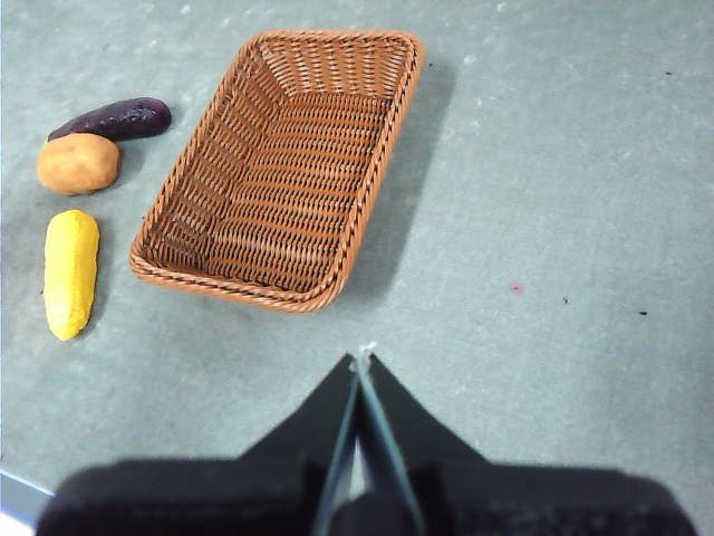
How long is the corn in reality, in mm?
126 mm.

